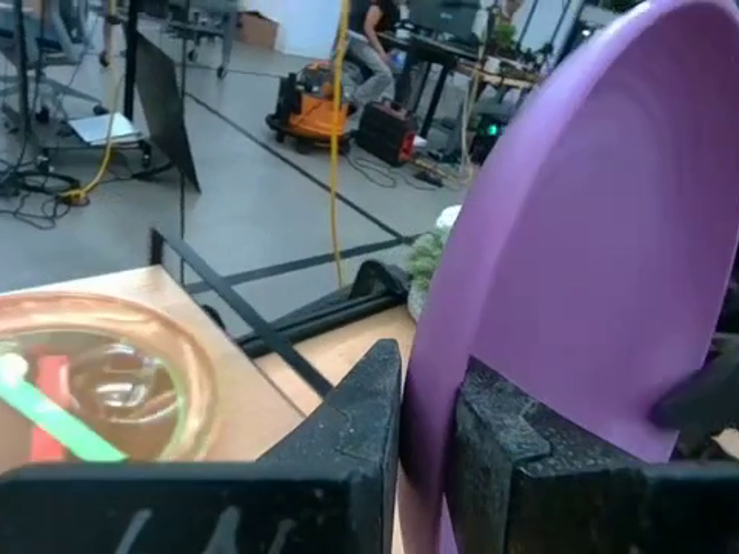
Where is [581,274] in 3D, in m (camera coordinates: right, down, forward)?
(0.069, -0.001, 0.161)

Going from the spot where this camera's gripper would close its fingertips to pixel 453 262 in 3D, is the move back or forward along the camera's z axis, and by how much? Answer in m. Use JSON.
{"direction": "back", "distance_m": 0.025}

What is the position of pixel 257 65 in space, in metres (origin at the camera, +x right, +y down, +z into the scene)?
(-1.210, -2.297, 5.411)

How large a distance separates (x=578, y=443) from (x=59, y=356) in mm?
275

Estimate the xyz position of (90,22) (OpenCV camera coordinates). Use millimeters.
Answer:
(-1575, -1437, 2798)

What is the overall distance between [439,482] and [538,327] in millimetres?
80

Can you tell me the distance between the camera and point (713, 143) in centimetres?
16.9

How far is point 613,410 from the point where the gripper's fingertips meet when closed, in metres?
0.12

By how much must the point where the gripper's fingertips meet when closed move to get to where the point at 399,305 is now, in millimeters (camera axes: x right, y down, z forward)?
(32, 20, 594)

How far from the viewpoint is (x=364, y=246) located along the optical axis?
286.3 cm

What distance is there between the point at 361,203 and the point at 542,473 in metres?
3.40

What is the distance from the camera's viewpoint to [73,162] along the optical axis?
258.8 centimetres

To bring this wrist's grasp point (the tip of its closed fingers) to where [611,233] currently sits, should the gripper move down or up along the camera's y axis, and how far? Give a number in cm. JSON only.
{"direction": "up", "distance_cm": 3.5}

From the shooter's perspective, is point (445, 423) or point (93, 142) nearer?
point (445, 423)

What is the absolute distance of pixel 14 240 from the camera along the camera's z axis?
1973mm

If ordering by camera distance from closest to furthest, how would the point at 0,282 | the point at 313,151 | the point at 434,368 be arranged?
the point at 434,368 → the point at 0,282 → the point at 313,151

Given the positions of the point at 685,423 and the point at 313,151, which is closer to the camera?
the point at 685,423

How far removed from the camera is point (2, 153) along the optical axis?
239.5 cm

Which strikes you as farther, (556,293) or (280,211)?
(280,211)

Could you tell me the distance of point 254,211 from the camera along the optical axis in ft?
9.22

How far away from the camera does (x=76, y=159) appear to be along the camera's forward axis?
2.61 metres

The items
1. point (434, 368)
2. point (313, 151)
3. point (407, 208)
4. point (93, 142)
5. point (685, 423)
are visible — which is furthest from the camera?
point (313, 151)

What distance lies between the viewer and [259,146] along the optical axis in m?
3.75

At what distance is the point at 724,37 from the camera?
0.14 metres

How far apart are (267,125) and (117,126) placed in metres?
1.58

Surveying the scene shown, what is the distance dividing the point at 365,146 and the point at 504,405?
440.3 centimetres

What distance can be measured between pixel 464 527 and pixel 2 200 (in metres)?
2.68
